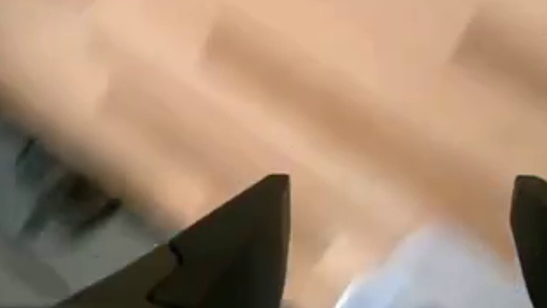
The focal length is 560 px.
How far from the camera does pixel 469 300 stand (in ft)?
1.10

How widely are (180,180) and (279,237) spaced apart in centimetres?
35.4

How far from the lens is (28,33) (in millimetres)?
480

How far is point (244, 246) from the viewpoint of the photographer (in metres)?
0.08

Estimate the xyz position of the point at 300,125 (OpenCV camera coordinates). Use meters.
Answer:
(0.019, -0.019, 0.368)

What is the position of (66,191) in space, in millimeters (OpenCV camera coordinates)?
(-160, 28, 471)

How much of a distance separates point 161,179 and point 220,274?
0.39m

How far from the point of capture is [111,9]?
0.42 metres

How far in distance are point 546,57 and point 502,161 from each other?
0.06 metres

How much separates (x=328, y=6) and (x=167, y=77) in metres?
0.14

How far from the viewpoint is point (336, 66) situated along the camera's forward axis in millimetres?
339

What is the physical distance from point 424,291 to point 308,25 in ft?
0.59

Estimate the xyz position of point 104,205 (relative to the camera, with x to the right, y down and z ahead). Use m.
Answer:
(-0.131, 0.039, 0.472)

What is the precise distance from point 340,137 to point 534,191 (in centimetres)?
26.3

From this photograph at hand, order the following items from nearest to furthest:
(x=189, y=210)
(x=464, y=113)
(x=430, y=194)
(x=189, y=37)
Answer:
(x=464, y=113), (x=430, y=194), (x=189, y=37), (x=189, y=210)

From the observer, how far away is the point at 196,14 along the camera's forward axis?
1.255ft

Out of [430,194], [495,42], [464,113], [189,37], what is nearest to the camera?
[495,42]

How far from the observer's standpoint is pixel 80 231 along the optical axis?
456 mm

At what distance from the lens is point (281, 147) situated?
0.38 m

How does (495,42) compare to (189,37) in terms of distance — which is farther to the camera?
(189,37)

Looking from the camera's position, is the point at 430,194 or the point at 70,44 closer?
the point at 430,194

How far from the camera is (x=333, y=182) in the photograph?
14.54 inches

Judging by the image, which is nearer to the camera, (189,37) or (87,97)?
(189,37)
